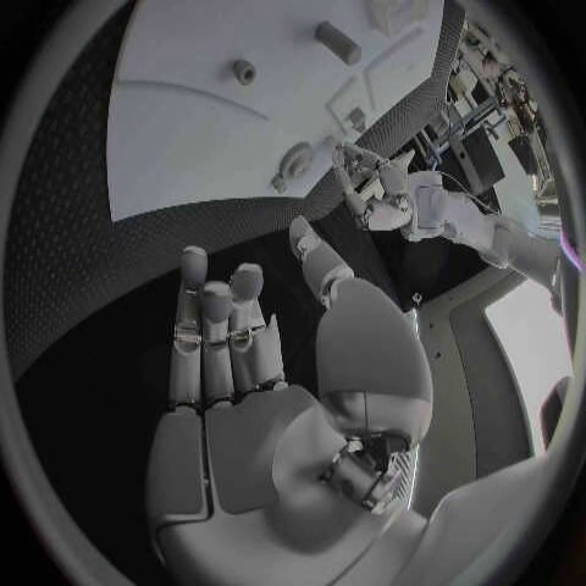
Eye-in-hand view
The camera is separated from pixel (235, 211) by 0.254 m.
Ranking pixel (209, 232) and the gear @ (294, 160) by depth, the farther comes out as pixel (209, 232).
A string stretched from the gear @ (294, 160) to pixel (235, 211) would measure 0.118 m.
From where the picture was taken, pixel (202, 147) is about 0.116 m away.
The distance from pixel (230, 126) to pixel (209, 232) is 0.162 m.
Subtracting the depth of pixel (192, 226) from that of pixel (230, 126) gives -0.090 m.
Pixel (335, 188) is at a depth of 0.479 m.
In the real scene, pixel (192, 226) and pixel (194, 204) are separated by 0.039 m, point to point.
